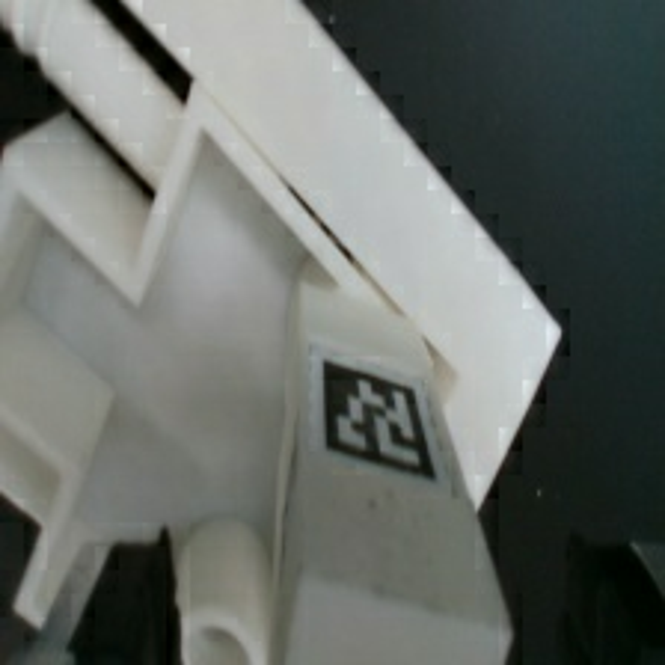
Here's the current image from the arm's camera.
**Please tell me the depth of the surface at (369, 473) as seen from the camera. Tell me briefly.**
Close to 7.7 cm.

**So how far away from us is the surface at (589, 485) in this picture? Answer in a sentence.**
I'd say 17.1 cm.

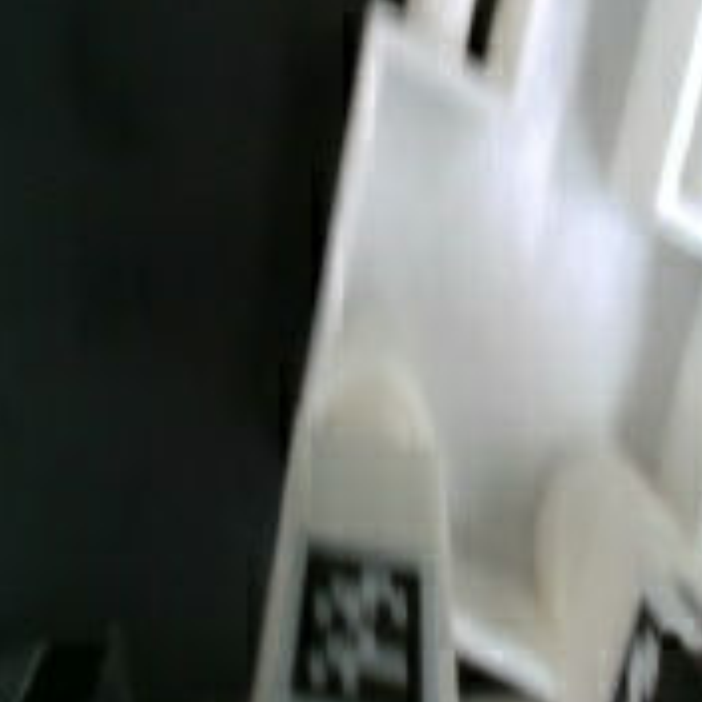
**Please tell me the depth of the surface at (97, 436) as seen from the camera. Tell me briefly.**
Close to 17.3 cm.

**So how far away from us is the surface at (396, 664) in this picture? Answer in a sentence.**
I'd say 9.7 cm.

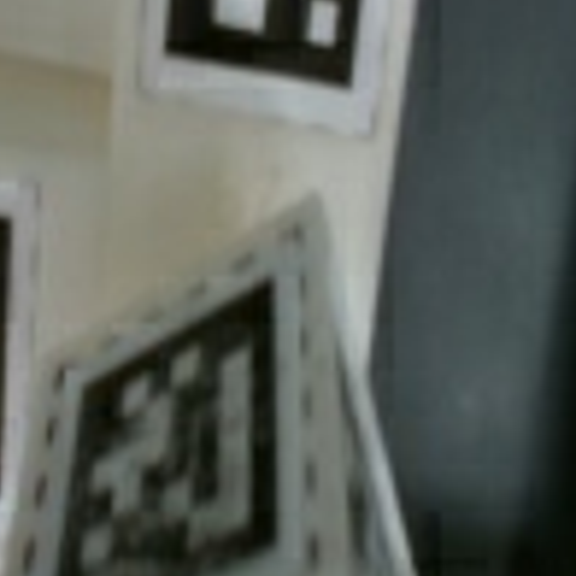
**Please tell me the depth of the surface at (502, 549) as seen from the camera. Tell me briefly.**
Close to 24.1 cm.

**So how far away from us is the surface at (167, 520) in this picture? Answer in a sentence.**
I'd say 7.7 cm.

